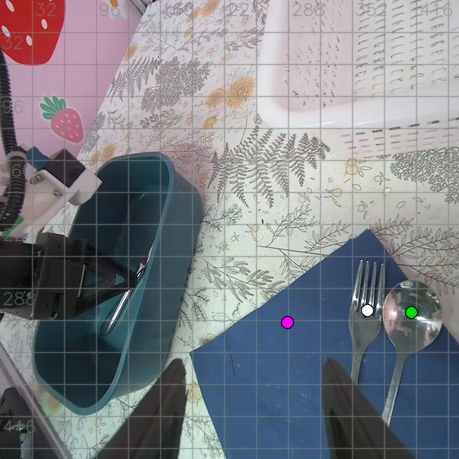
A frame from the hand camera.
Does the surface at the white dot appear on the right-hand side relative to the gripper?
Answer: yes
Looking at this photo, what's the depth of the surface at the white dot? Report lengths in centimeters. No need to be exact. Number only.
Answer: 20
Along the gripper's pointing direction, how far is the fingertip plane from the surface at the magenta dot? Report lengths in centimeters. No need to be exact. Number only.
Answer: 11
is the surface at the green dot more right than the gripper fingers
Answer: yes
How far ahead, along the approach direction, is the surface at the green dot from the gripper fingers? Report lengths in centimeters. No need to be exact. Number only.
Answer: 7
